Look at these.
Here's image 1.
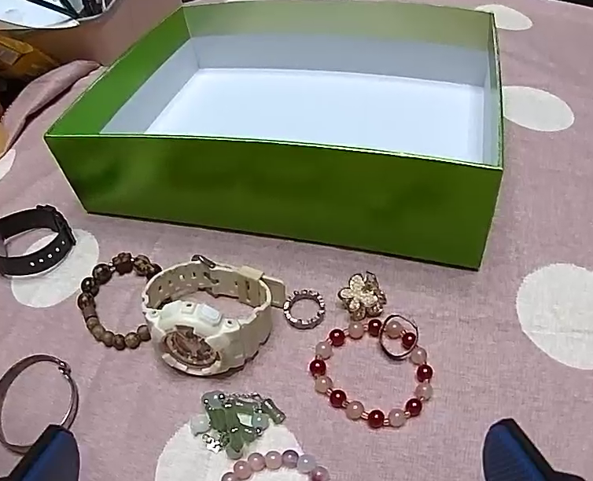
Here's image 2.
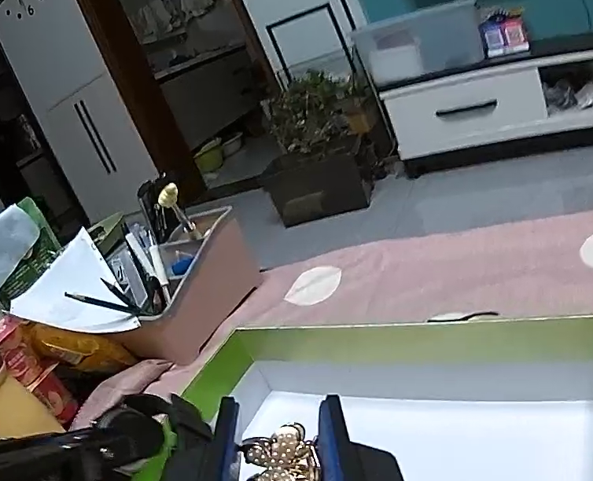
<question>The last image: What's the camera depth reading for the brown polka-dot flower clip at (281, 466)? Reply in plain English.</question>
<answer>It's 0.108m away.</answer>
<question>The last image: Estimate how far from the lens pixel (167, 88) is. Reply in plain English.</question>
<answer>Looks like 3.061m.</answer>
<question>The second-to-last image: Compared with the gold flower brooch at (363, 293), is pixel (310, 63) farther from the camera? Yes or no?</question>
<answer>Yes</answer>
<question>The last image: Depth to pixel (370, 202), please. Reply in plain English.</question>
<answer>Close to 1.868m.</answer>
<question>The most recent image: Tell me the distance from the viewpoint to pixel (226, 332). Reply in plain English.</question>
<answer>It's about 0.527m away.</answer>
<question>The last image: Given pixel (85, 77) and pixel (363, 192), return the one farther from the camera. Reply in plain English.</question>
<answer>That would be pixel (85, 77).</answer>
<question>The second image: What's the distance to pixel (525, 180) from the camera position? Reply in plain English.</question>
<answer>The camera is 1.555m from pixel (525, 180).</answer>
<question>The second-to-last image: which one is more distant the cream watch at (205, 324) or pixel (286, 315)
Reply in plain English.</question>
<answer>Pixel (286, 315), I'd say.</answer>
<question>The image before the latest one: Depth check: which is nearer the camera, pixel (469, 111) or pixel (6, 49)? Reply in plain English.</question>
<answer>It's pixel (469, 111).</answer>
